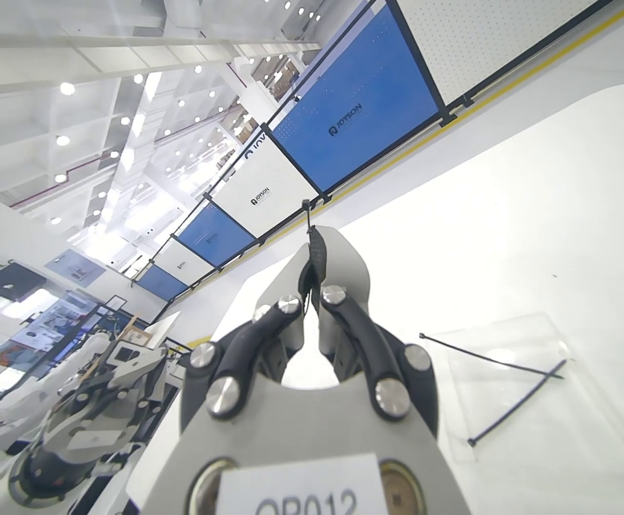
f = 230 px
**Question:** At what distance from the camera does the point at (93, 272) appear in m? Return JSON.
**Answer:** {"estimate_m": 4.30}

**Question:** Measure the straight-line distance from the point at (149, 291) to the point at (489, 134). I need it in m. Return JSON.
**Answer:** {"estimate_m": 6.24}

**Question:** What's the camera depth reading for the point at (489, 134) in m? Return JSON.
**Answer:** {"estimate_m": 1.41}

